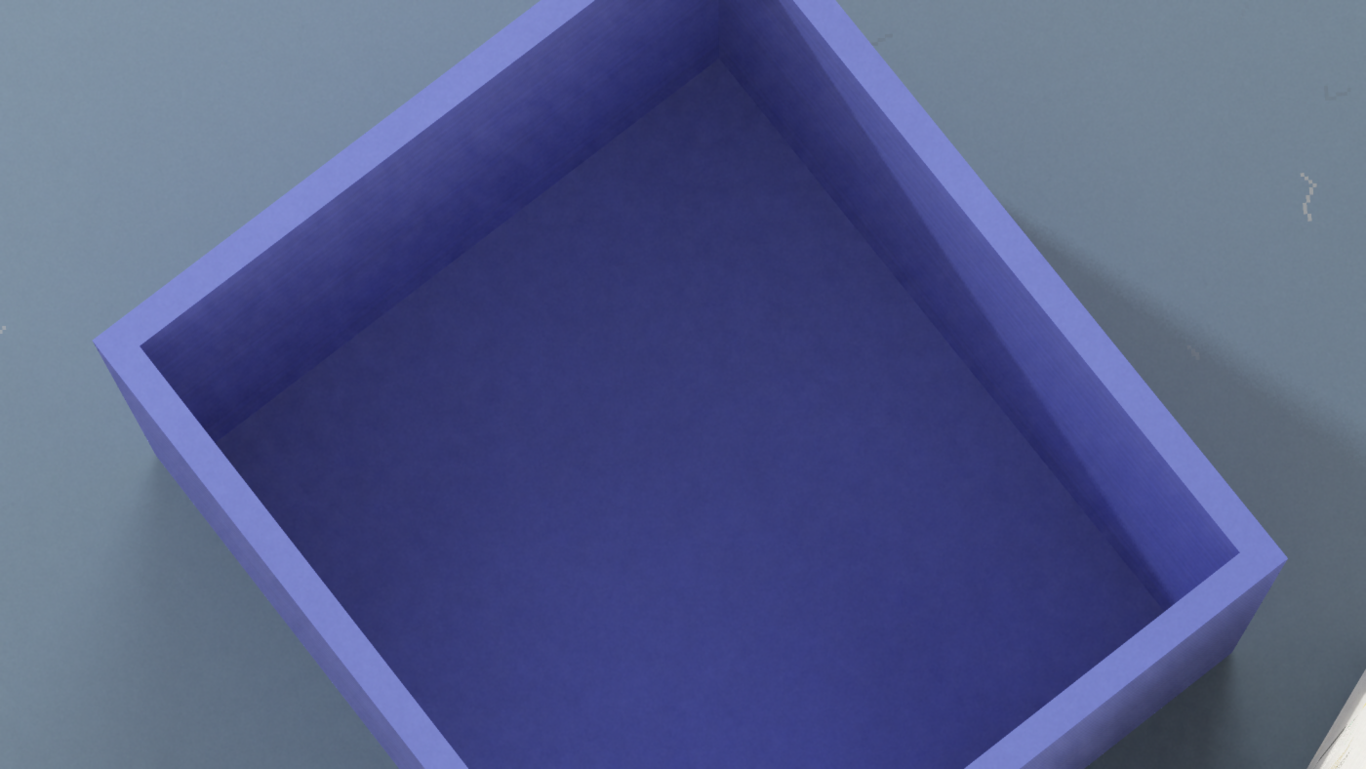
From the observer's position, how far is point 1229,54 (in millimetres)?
837

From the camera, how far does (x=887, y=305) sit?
828 mm

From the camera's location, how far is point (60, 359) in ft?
2.725

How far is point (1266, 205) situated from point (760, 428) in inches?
3.07

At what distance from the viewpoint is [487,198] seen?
81.0 cm

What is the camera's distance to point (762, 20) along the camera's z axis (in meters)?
0.782

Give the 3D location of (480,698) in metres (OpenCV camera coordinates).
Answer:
(-0.028, 0.043, 0.818)

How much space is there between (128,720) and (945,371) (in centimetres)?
12.3

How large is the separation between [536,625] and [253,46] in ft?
0.303

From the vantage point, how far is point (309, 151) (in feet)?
2.742

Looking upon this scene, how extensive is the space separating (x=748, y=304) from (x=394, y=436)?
5.3 centimetres

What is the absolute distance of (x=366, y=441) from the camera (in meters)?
0.825

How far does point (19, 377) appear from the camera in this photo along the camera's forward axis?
2.724 ft

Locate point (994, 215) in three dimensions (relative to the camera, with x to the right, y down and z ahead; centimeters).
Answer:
(3.9, -2.1, 74.7)

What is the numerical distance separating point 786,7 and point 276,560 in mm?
97

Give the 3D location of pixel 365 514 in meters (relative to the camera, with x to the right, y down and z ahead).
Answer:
(-0.044, 0.018, 0.823)

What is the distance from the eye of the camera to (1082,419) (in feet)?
2.538

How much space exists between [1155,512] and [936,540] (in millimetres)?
56
